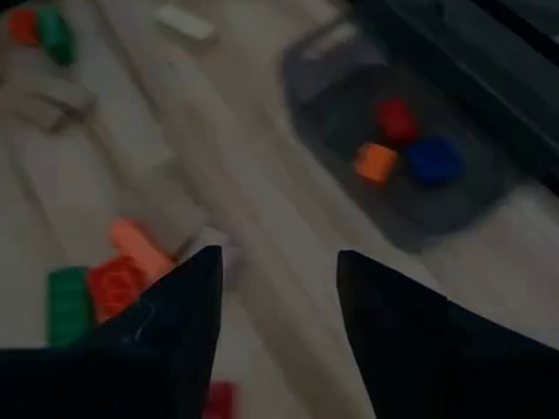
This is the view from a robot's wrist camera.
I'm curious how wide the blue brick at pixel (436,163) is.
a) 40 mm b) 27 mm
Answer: a
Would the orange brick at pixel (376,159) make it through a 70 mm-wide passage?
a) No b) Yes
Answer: b
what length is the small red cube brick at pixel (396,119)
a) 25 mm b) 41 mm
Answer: b
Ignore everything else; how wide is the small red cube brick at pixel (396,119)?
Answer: 26 mm
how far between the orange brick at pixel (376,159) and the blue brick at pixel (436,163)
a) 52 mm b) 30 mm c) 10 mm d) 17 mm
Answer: a
